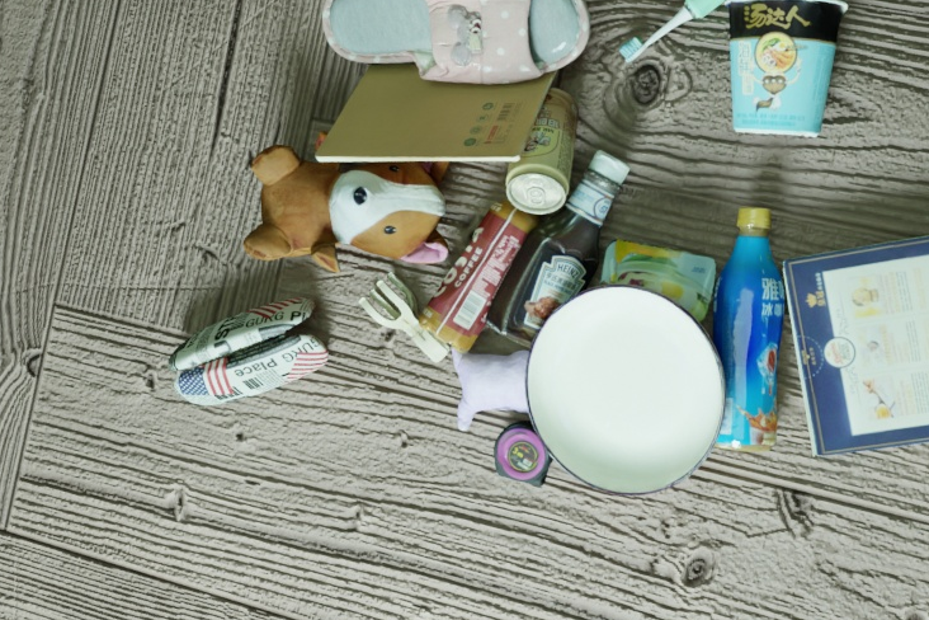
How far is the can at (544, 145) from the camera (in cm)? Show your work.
Endpoints: (570, 95), (526, 213)
True span ≈ 11.7 cm
Span in the image = √((570 - 526)² + (213 - 95)²) = 126 px
Focal length ≈ 1160 px
Distance from the camera = focal length × true span / span in the image = 1160 × 11.7 / 126 = 107.7 cm
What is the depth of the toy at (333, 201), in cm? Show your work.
Endpoints: (246, 237), (445, 258)
True span ≈ 19.4 cm
Span in the image = √((445 - 246)² + (258 - 237)²) = 200 px
Distance from the camera = focal length × true span / span in the image = 1160 × 19.4 / 200 = 112.5 cm
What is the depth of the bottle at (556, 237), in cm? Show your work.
Endpoints: (610, 154), (513, 339)
True span ≈ 19.7 cm
Span in the image = √((610 - 513)² + (339 - 154)²) = 209 px
Distance from the camera = focal length × true span / span in the image = 1160 × 19.7 / 209 = 109.3 cm
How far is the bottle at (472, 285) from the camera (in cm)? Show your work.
Endpoints: (516, 209), (440, 342)
True span ≈ 14.6 cm
Span in the image = √((516 - 440)² + (342 - 209)²) = 153 px
Distance from the camera = focal length × true span / span in the image = 1160 × 14.6 / 153 = 110.7 cm
